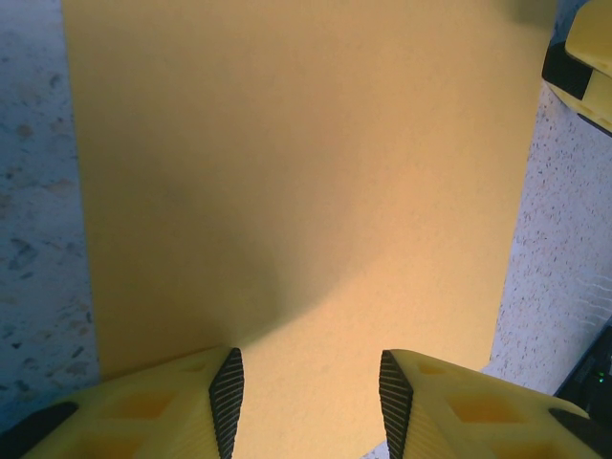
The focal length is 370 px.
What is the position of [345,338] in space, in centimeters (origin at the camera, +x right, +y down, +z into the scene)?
(1.3, 3.5, 12.1)

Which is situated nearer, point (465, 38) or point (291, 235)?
point (291, 235)

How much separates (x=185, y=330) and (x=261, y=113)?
0.052 metres

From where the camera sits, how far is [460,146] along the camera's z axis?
13.9 centimetres

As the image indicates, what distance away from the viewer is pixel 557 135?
19.9 cm

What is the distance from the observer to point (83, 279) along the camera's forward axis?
0.068 meters

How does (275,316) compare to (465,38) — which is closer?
(275,316)

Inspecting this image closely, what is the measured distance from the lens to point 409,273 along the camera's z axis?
0.137 meters

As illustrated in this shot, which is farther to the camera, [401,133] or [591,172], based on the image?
[591,172]

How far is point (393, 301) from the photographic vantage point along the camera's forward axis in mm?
134

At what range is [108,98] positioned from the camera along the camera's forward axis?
0.064 m

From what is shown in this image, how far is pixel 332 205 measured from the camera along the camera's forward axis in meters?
0.104

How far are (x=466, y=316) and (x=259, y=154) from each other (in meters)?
0.139

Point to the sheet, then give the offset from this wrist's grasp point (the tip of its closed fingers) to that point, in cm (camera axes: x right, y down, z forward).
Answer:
(306, 172), offset (-0.1, -4.9, 0.3)

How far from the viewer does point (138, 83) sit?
0.067 m

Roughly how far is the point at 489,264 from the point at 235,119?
150mm

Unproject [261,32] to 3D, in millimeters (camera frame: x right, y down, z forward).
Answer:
(-10, -42, 79)

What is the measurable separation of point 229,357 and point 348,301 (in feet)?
0.155
